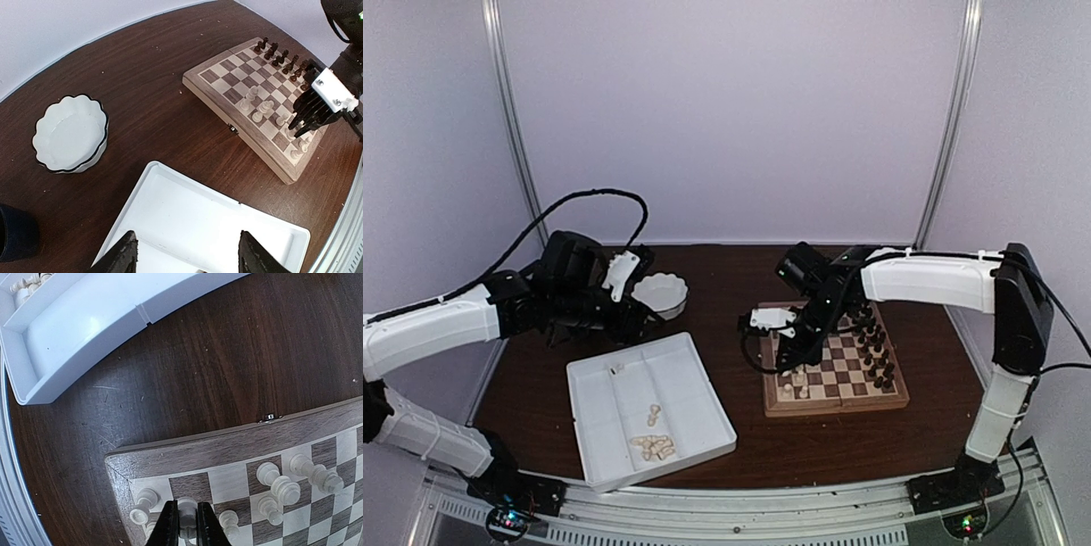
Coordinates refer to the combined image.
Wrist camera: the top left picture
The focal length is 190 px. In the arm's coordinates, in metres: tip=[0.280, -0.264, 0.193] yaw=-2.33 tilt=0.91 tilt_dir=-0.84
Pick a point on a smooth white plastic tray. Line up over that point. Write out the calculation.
Smooth white plastic tray: pixel (193, 199)
Spot straight below the gripper: (175, 237)
Gap right in the picture ≈ 0.026 m
Gap up in the picture ≈ 0.057 m
Picture right, in the arm's axes = (cos(yaw), sin(yaw)) = (cos(-2.33), sin(-2.33)) = (-0.688, -0.725)
Picture up, in the arm's axes = (-sin(yaw), cos(yaw)) = (0.725, -0.688)
Move = gap right × picture right + gap up × picture up = 0.026 × (-0.688, -0.725) + 0.057 × (0.725, -0.688) = (0.023, -0.058) m
Goal = tip + move = (0.280, -0.264) + (0.023, -0.058) = (0.303, -0.322) m
Length of the move = √(0.023² + (-0.058)²) = 0.062 m
Already lined up (within 0.02 m)? 0.062 ≥ 0.02, so no
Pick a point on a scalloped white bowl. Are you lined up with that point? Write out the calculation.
Scalloped white bowl: pixel (70, 134)
Spot straight below the gripper: (175, 237)
Gap right in the picture ≈ -0.189 m
Gap up in the picture ≈ 0.151 m
Picture right, in the arm's axes = (cos(yaw), sin(yaw)) = (cos(-2.33), sin(-2.33)) = (-0.688, -0.725)
Picture up, in the arm's axes = (-sin(yaw), cos(yaw)) = (0.725, -0.688)
Move = gap right × picture right + gap up × picture up = -0.189 × (-0.688, -0.725) + 0.151 × (0.725, -0.688) = (0.240, 0.033) m
Goal = tip + move = (0.280, -0.264) + (0.240, 0.033) = (0.520, -0.231) m
Length of the move = √(0.240² + 0.033²) = 0.242 m
Lined up (within 0.02 m)? 0.242 ≥ 0.02, so no
